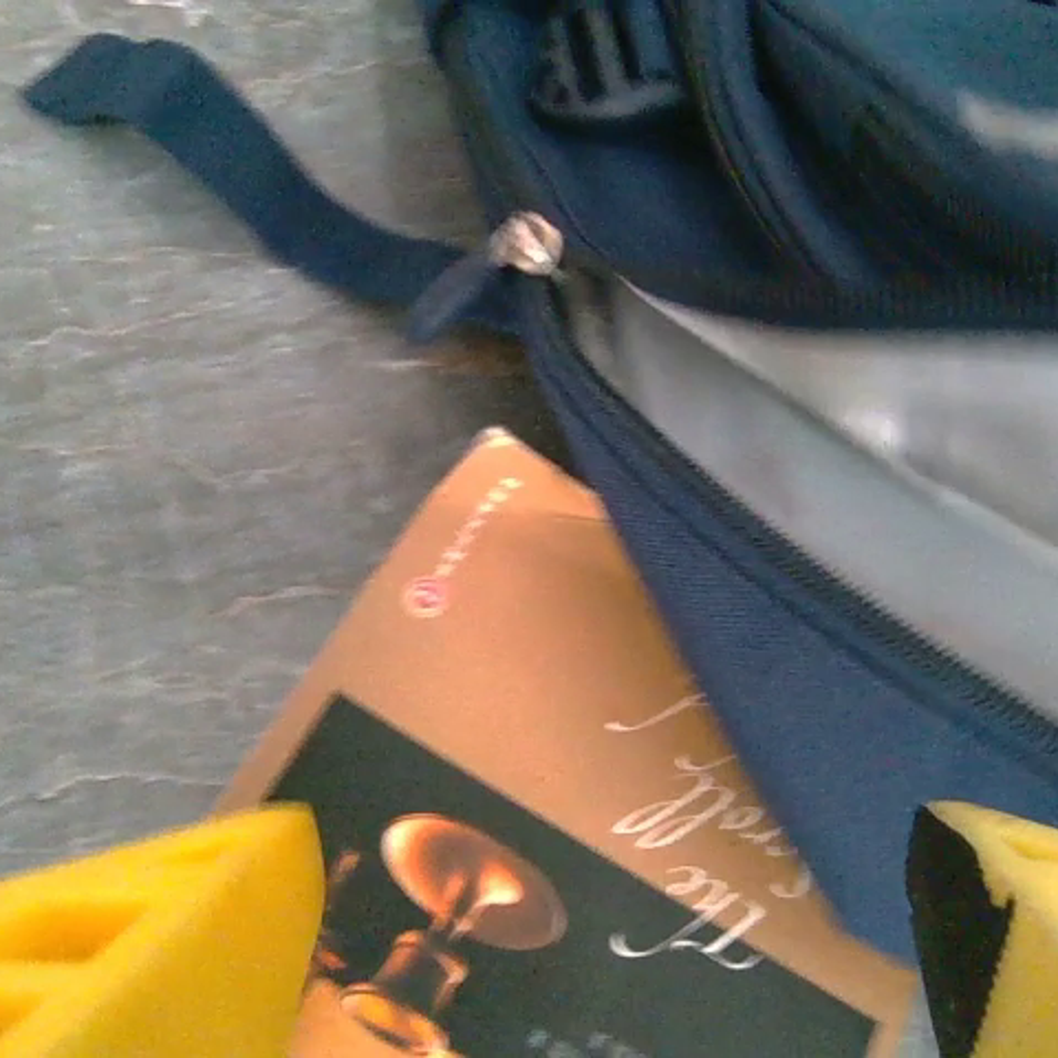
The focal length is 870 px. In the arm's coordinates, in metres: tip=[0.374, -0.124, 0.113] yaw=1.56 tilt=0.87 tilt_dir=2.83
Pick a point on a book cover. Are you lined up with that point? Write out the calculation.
Book cover: at (494, 726)
Where the gripper would land, going straight down: (473, 857)
Offset right in the image ~ 0.004 m
Offset up in the image ~ 0.025 m
Image right, in the arm's axes = (cos(yaw), sin(yaw)) = (cos(1.56), sin(1.56)) = (0.011, 1.000)
Image up, in the arm's axes = (-sin(yaw), cos(yaw)) = (-1.000, 0.011)
Move = offset right * image right + offset up * image up = 0.004 * (0.011, 1.000) + 0.025 * (-1.000, 0.011) = (-0.025, 0.004) m
Target = tip + move = (0.374, -0.124) + (-0.025, 0.004) = (0.349, -0.120) m
Length of the move = sqrt((-0.025)**2 + 0.004**2) = 0.025 m
Lined up (within 0.02 m)? 0.025 >= 0.02, so no
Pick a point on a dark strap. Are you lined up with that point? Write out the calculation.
Dark strap: at (210, 155)
Where the gripper would land, going straight down: (473, 857)
Offset right in the image ~ -0.070 m
Offset up in the image ~ 0.160 m
Image right, in the arm's axes = (cos(yaw), sin(yaw)) = (cos(1.56), sin(1.56)) = (0.011, 1.000)
Image up, in the arm's axes = (-sin(yaw), cos(yaw)) = (-1.000, 0.011)
Move = offset right * image right + offset up * image up = -0.070 * (0.011, 1.000) + 0.160 * (-1.000, 0.011) = (-0.161, -0.068) m
Target = tip + move = (0.374, -0.124) + (-0.161, -0.068) = (0.213, -0.192) m
Length of the move = sqrt((-0.161)**2 + (-0.068)**2) = 0.175 m
Lined up (within 0.02 m)? 0.175 >= 0.02, so no
